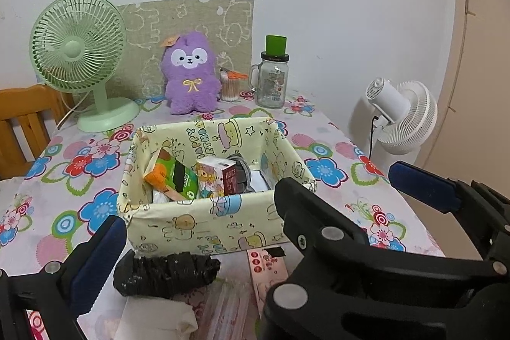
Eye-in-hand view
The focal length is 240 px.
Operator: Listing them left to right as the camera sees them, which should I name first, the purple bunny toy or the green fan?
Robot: the green fan
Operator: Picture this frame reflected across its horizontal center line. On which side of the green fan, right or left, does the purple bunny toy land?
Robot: right
